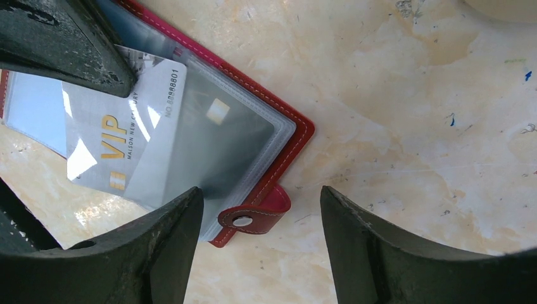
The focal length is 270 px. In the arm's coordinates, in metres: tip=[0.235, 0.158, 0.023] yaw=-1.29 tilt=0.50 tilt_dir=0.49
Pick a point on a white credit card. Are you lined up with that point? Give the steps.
White credit card: pixel (120, 129)
Spot straight below the gripper: (261, 191)
Offset right in the picture ≈ -0.071 m
Offset up in the picture ≈ 0.034 m
Picture right, in the arm's axes = (cos(yaw), sin(yaw)) = (cos(-1.29), sin(-1.29)) = (0.277, -0.961)
Picture up, in the arm's axes = (-sin(yaw), cos(yaw)) = (0.961, 0.277)
Move = offset right × picture right + offset up × picture up = -0.071 × (0.277, -0.961) + 0.034 × (0.961, 0.277) = (0.013, 0.078) m
Target = tip + move = (0.235, 0.158) + (0.013, 0.078) = (0.248, 0.236) m
Distance to move = √(0.013² + 0.078²) = 0.079 m
Lined up (within 0.02 m)? 0.079 ≥ 0.02, so no
